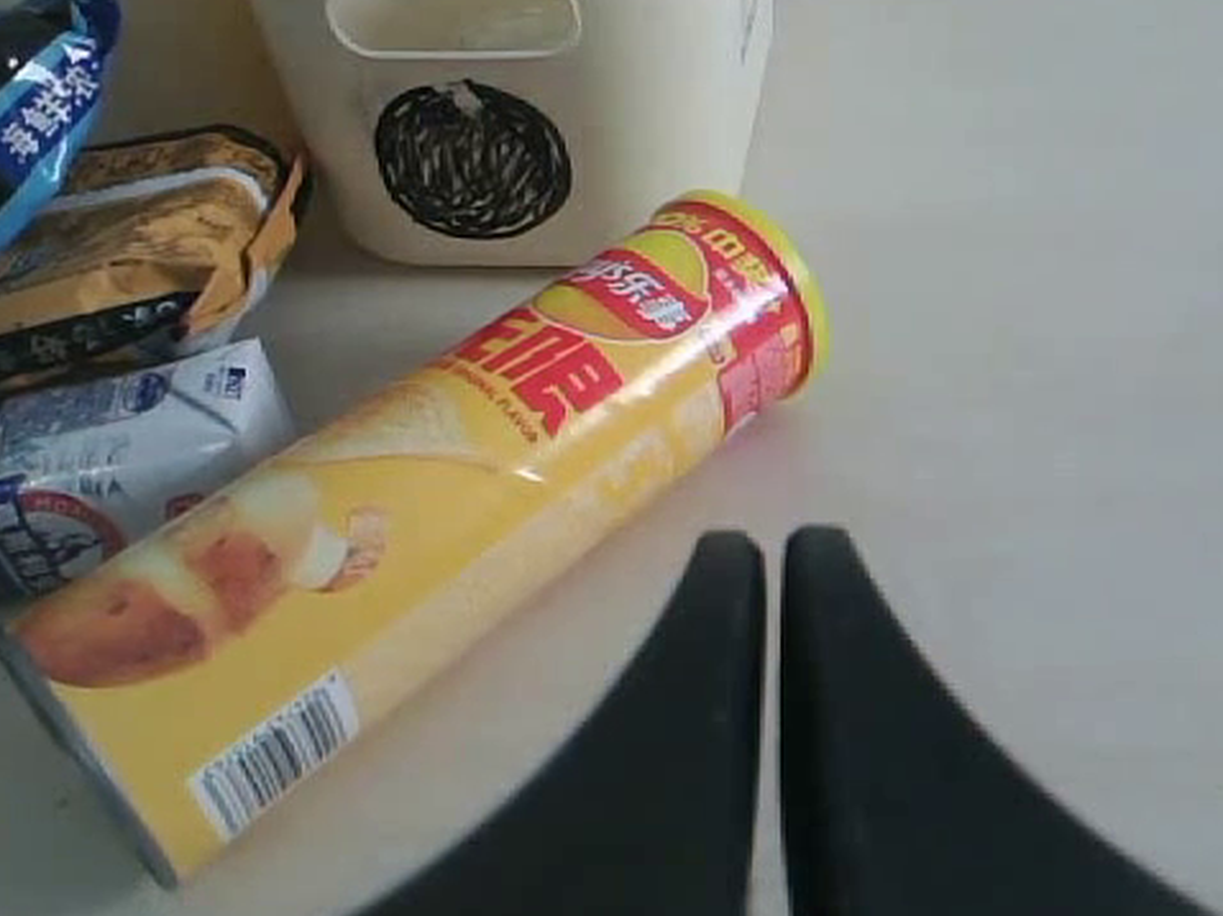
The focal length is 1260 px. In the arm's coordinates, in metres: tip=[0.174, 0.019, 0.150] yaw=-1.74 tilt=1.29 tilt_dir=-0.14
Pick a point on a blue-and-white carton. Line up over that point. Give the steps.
Blue-and-white carton: pixel (111, 461)
Where the gripper would land: below the image
Offset right in the image: about -0.179 m
Offset up in the image: about 0.158 m
Image right, in the arm's axes = (cos(yaw), sin(yaw)) = (cos(-1.74), sin(-1.74)) = (-0.168, -0.986)
Image up, in the arm's axes = (-sin(yaw), cos(yaw)) = (0.986, -0.168)
Move = offset right * image right + offset up * image up = -0.179 * (-0.168, -0.986) + 0.158 * (0.986, -0.168) = (0.186, 0.150) m
New position = tip + move = (0.174, 0.019) + (0.186, 0.150) = (0.360, 0.169) m
Distance to move = sqrt(0.186^2 + 0.150^2) = 0.239 m
Lined up already (within 0.02 m)? 0.239 >= 0.02, so no
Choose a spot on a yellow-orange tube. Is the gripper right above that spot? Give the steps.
Yellow-orange tube: pixel (459, 489)
Where the gripper would land: below the image
Offset right in the image: about -0.080 m
Offset up in the image: about 0.129 m
Image right, in the arm's axes = (cos(yaw), sin(yaw)) = (cos(-1.74), sin(-1.74)) = (-0.168, -0.986)
Image up, in the arm's axes = (-sin(yaw), cos(yaw)) = (0.986, -0.168)
Move = offset right * image right + offset up * image up = -0.080 * (-0.168, -0.986) + 0.129 * (0.986, -0.168) = (0.141, 0.057) m
New position = tip + move = (0.174, 0.019) + (0.141, 0.057) = (0.315, 0.076) m
Distance to move = sqrt(0.141^2 + 0.057^2) = 0.152 m
Lined up (within 0.02 m)? 0.152 >= 0.02, so no
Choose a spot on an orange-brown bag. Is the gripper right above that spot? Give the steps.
Orange-brown bag: pixel (124, 244)
Where the gripper would land: below the image
Offset right in the image: about -0.192 m
Offset up in the image: about 0.220 m
Image right, in the arm's axes = (cos(yaw), sin(yaw)) = (cos(-1.74), sin(-1.74)) = (-0.168, -0.986)
Image up, in the arm's axes = (-sin(yaw), cos(yaw)) = (0.986, -0.168)
Move = offset right * image right + offset up * image up = -0.192 * (-0.168, -0.986) + 0.220 * (0.986, -0.168) = (0.249, 0.152) m
New position = tip + move = (0.174, 0.019) + (0.249, 0.152) = (0.423, 0.171) m
Distance to move = sqrt(0.249^2 + 0.152^2) = 0.292 m
Lined up (within 0.02 m)? 0.292 >= 0.02, so no
